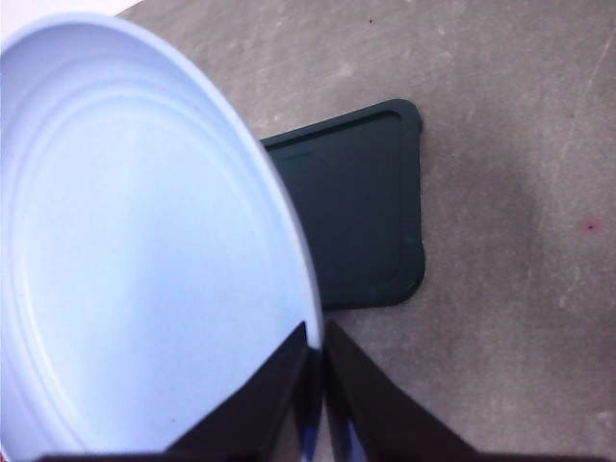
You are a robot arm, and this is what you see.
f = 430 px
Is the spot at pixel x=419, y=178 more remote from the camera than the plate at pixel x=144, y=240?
Yes
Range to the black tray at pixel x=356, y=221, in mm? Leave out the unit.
306
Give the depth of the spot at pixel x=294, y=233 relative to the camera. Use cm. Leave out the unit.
10.2
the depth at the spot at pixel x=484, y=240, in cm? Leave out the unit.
26.1
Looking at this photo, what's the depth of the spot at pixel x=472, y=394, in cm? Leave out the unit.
22.7
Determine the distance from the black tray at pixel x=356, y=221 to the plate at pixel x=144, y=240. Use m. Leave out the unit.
0.169
